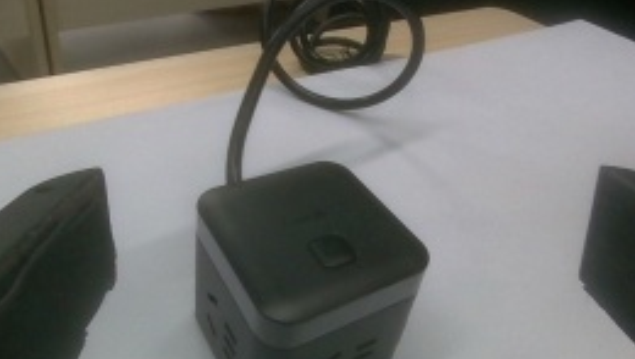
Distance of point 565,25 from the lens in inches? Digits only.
21.1
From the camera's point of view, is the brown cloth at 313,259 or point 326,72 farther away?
Not in frame
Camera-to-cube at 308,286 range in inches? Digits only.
5.9
